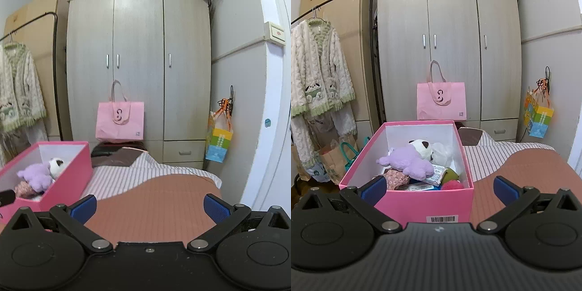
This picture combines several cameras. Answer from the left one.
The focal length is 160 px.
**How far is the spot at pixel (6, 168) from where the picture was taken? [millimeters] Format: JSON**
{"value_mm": 327}

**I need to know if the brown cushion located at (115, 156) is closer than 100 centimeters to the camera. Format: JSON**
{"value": true}

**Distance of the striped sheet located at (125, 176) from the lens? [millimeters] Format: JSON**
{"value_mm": 509}

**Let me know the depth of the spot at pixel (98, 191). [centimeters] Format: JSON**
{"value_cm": 43.3}

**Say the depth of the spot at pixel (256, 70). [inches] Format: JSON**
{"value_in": 21.4}

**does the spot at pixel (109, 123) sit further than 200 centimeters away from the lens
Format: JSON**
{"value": false}

